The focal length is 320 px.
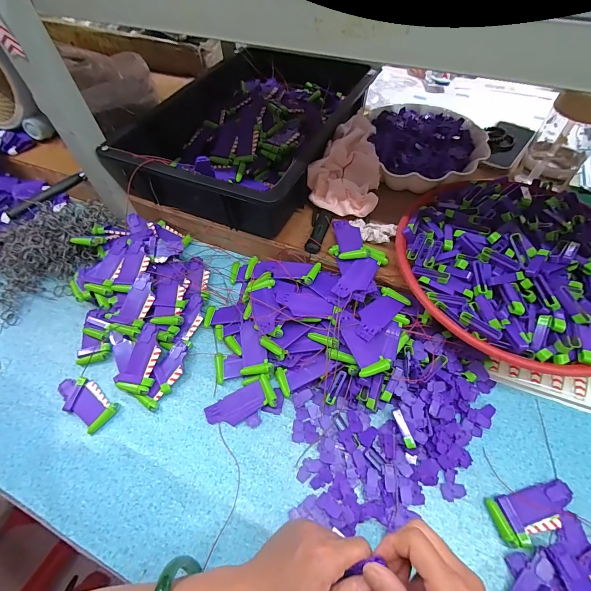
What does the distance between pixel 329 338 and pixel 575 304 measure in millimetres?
280

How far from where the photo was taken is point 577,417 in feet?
1.29

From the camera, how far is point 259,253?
1.712ft

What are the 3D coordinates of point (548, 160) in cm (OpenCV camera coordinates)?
(41.0, -21.9, 51.7)

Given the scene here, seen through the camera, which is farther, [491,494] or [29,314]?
[29,314]

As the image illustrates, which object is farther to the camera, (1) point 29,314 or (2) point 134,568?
(1) point 29,314

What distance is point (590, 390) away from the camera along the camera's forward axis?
390 mm

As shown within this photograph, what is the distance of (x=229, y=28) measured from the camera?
772mm

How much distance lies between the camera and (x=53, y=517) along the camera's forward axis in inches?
13.96

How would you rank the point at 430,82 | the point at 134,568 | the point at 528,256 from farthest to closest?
the point at 430,82 → the point at 528,256 → the point at 134,568

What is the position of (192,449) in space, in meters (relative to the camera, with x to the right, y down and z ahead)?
(-0.125, 0.187, 0.388)

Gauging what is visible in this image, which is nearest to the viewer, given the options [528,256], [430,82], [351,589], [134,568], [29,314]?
[351,589]

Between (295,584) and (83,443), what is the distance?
0.31m

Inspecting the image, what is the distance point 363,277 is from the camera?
0.43m

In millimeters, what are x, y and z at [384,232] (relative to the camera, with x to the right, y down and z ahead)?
(128, -91, 463)

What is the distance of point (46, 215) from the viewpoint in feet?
1.68

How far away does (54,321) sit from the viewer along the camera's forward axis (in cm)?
49.7

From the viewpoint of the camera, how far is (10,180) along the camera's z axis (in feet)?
2.17

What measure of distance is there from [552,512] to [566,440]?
3.46 inches

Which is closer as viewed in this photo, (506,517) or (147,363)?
(506,517)

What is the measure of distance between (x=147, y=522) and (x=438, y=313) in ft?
1.33

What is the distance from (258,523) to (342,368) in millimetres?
194

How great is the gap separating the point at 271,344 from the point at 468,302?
252 millimetres
